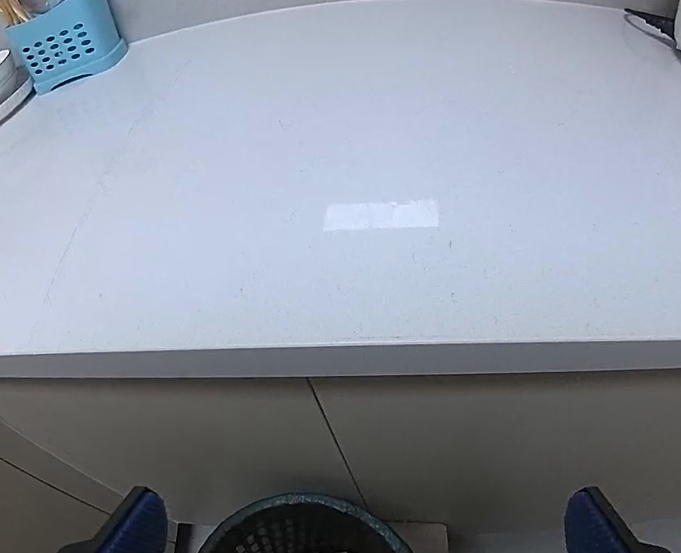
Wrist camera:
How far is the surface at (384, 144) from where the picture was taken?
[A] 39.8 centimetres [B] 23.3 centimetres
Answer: A
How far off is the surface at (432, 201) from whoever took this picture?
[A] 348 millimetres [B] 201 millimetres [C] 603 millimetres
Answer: A
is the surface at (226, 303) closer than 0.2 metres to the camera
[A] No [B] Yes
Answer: A
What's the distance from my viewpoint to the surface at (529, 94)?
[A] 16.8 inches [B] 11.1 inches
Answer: A
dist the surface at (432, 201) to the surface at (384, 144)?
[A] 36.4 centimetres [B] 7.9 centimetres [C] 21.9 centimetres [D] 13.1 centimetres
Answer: B
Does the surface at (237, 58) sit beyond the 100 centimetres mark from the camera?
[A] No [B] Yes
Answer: A
